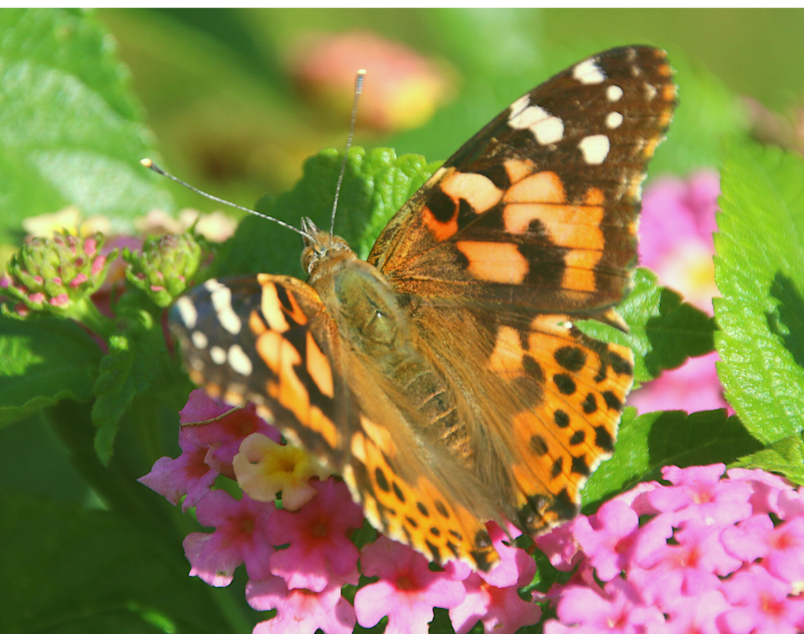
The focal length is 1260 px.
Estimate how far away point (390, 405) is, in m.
0.123
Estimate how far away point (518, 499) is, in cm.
12.1
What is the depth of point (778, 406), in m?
0.125
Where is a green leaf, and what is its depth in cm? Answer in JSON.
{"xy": [317, 199], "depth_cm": 13.8}
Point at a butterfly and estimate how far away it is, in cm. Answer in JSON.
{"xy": [460, 319], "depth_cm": 13.3}
